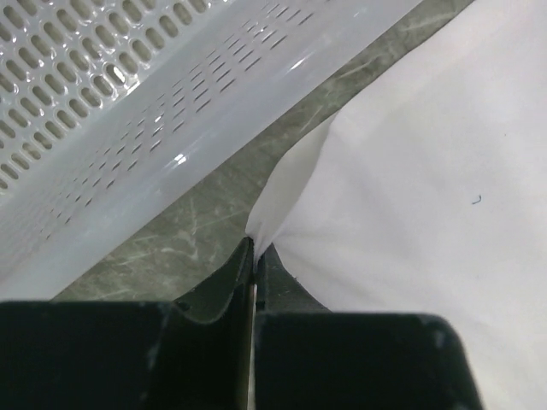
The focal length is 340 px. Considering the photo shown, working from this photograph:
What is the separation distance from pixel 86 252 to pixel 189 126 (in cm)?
5.2

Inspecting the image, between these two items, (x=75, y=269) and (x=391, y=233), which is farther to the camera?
(x=391, y=233)

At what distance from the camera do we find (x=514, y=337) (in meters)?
0.269

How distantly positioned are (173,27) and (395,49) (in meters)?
0.123

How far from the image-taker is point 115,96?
0.182m

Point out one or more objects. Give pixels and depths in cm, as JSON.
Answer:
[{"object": "cloth", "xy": [410, 171], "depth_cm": 20.8}]

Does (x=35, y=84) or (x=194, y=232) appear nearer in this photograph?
(x=35, y=84)

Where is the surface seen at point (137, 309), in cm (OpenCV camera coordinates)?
(-1.4, 1.0, 3.3)

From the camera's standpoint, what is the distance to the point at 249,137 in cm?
9.7

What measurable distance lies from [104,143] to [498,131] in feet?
0.742

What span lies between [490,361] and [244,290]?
0.285 m

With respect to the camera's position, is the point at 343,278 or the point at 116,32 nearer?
the point at 116,32

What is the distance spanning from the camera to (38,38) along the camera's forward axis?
0.168 m

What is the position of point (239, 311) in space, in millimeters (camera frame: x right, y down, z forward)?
(-8, 25, 79)

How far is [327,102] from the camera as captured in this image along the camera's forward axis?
198mm

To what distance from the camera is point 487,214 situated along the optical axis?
0.224 m

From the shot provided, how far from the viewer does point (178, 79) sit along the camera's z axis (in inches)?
6.15

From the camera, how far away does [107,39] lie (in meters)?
0.170
